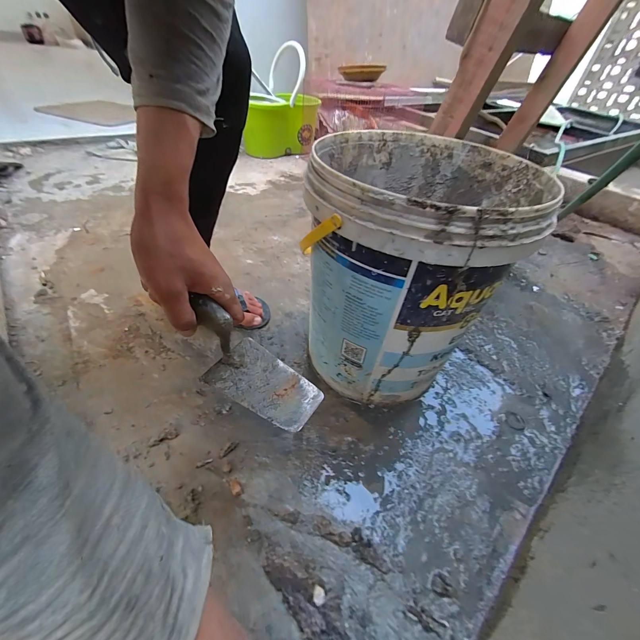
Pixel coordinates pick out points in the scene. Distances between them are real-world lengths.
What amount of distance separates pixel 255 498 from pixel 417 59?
2312 mm

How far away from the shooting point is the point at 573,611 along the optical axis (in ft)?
0.795

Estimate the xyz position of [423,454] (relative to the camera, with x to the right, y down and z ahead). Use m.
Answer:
(0.168, 0.218, 0.471)

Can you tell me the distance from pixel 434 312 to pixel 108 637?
377 millimetres

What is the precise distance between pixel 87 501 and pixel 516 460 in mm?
561

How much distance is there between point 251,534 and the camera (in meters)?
0.382

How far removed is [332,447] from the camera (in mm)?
469

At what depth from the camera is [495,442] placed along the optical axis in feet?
1.618

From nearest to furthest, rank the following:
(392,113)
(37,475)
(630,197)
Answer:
(37,475)
(630,197)
(392,113)

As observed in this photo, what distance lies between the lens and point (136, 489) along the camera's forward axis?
206 mm

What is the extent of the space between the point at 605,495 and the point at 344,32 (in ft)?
6.900

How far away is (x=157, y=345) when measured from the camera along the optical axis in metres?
0.589

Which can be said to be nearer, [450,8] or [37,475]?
[37,475]

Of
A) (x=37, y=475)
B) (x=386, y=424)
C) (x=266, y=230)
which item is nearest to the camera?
(x=37, y=475)

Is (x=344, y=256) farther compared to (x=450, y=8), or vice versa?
(x=450, y=8)

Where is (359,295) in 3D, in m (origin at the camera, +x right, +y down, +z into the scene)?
(0.051, -0.032, 0.369)

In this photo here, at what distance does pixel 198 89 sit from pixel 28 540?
32.7cm

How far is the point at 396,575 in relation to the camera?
363 millimetres

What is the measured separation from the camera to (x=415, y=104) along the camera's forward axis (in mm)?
1391

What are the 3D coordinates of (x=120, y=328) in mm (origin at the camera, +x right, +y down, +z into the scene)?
(-417, 18, 608)

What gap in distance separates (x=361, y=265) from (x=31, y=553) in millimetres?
332

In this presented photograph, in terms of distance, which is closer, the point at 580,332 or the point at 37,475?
the point at 37,475

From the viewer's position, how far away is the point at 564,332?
719 millimetres
